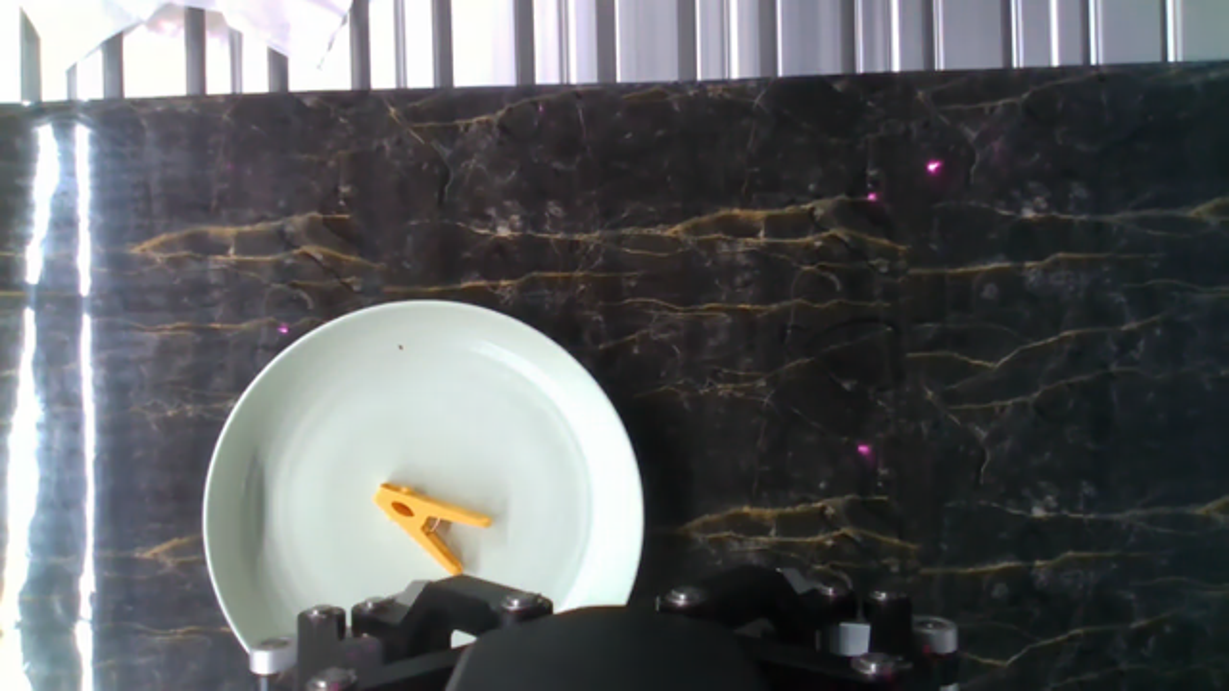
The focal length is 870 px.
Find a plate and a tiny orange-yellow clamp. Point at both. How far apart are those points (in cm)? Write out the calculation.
Plate: pixel (425, 396), depth ~ 41.7 cm
Tiny orange-yellow clamp: pixel (415, 511), depth ~ 40.8 cm
Offset across the image ~ 5.3 cm
Depth offset = 41.7 - 40.8 = 0.9 cm
Straight-line distance = sqrt(offset across the image**2 + depth offset**2) = sqrt(5.3**2 + 0.9**2) = 5.4 cm
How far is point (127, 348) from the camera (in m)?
0.42
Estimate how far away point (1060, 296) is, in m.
0.43
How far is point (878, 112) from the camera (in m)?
0.43
